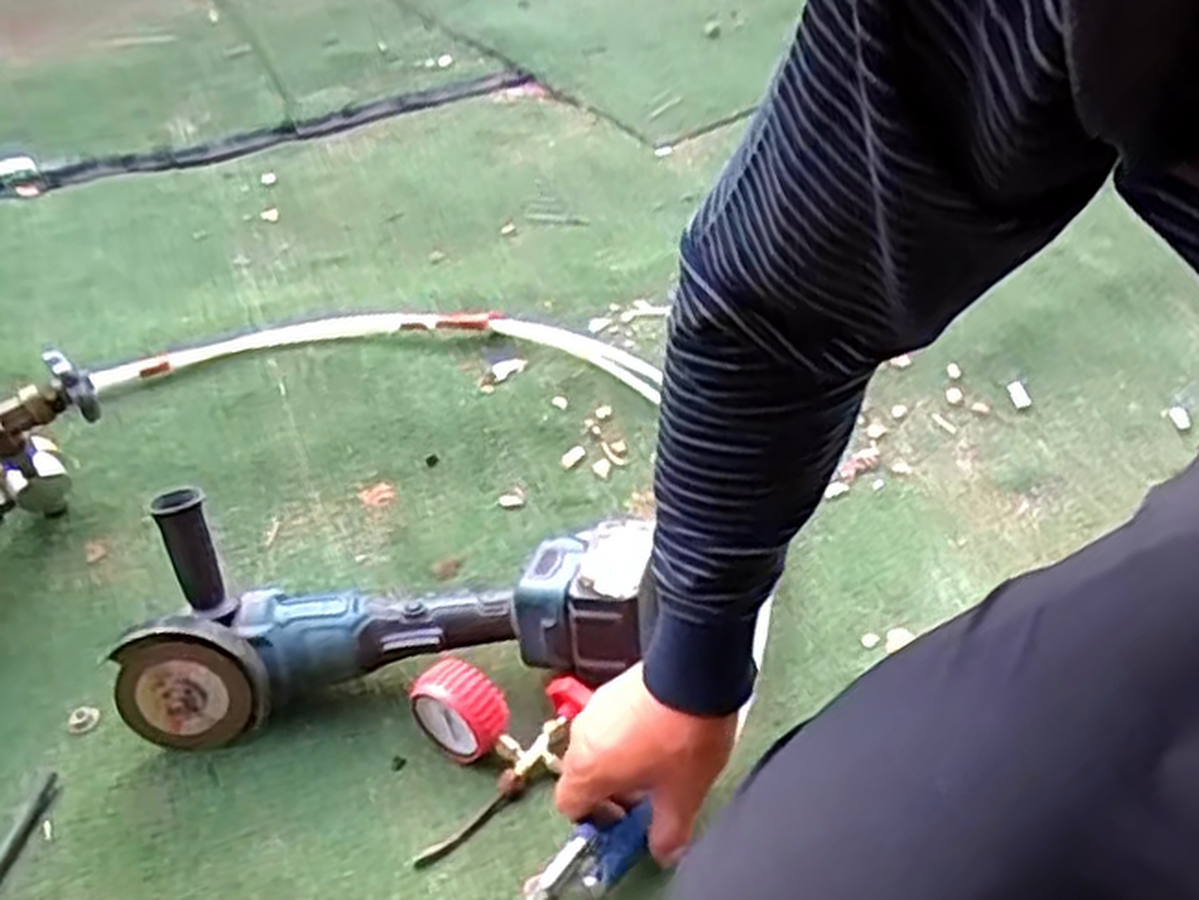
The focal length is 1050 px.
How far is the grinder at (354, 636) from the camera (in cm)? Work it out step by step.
Endpoints: (130, 632), (629, 666)
Actual size ≈ 34.7 cm
Apparent size = √((629 − 130)² + (666 − 632)²) = 500 px
Depth = focal length × actual size / apparent size = 1050 × 34.7 / 500 = 72.9 cm
